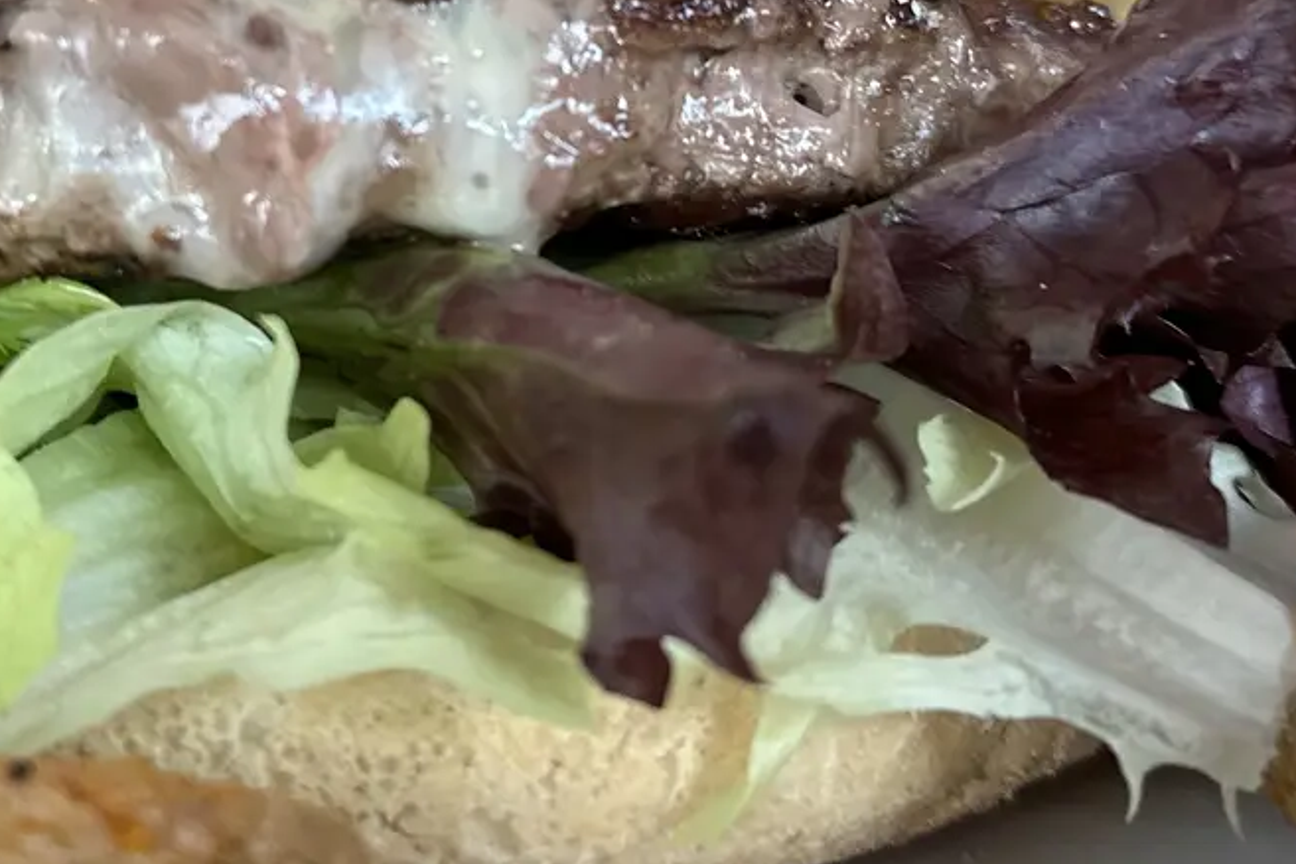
[request] Roughly how far is the burger seen at column 466, row 180 from the grilled patty seen at column 300, row 111 in the actual scene? Tell me briefly.
[reply] Roughly 1.2 cm in a straight line.
